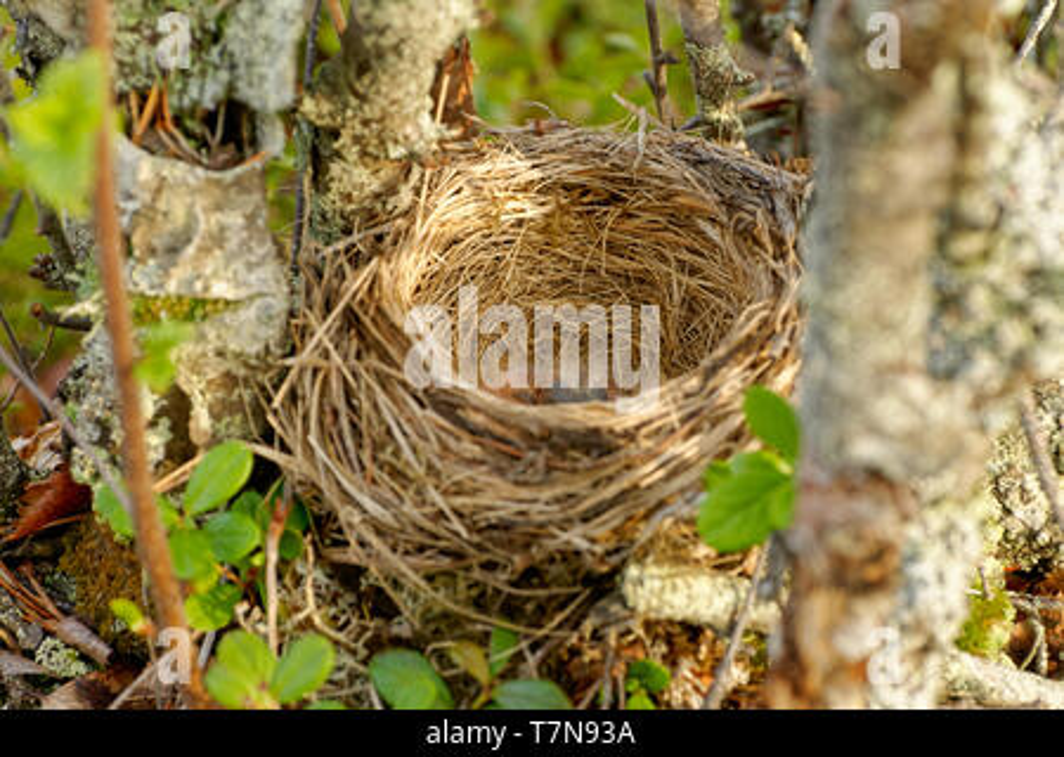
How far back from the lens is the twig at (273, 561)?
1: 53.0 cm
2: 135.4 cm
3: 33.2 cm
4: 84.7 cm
3
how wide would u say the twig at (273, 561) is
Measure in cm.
0.2 cm.
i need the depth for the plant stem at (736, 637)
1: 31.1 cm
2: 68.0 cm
1
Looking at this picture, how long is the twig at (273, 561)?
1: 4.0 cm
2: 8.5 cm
1
